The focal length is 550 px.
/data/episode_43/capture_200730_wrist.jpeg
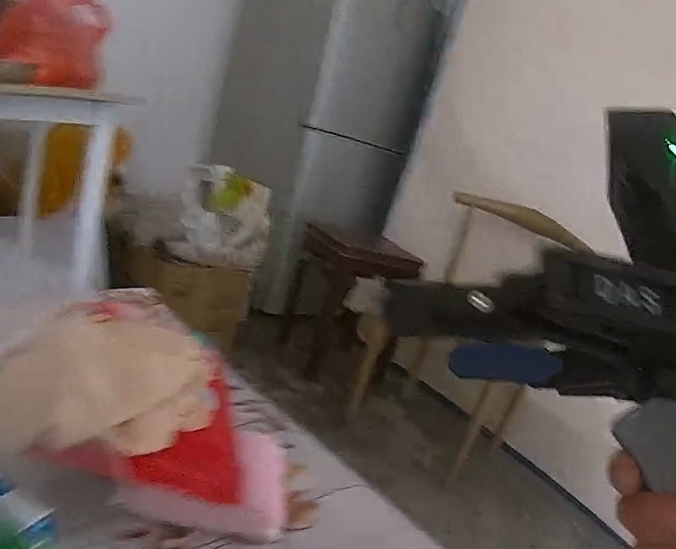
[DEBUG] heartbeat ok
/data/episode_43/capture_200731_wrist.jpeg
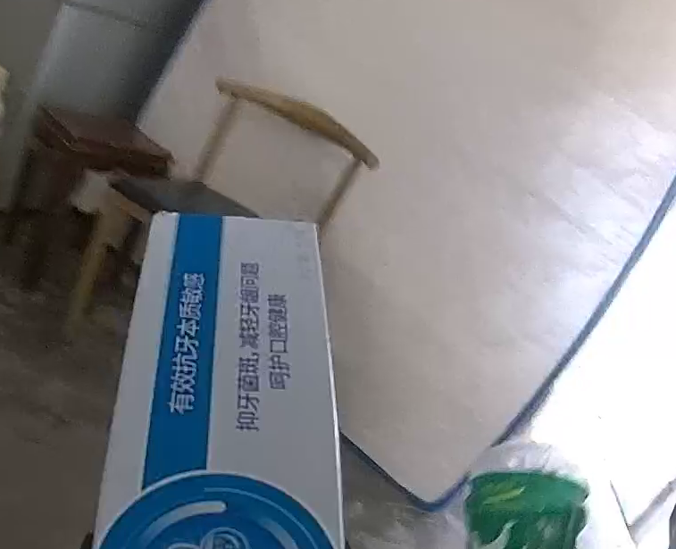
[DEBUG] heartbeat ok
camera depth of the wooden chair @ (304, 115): 1.3 meters
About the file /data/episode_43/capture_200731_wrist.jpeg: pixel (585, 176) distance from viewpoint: 1.2 meters
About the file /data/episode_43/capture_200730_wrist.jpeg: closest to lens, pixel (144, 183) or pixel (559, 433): pixel (559, 433)
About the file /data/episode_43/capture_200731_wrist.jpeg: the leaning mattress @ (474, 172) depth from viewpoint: 1.3 meters
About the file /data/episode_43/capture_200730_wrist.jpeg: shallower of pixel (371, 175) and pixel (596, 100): pixel (596, 100)
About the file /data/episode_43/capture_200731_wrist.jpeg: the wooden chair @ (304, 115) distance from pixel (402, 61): 0.3 meters
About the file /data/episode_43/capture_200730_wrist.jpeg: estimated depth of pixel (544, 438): 1.5 meters
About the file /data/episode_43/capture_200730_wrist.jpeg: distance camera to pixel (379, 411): 1.6 meters
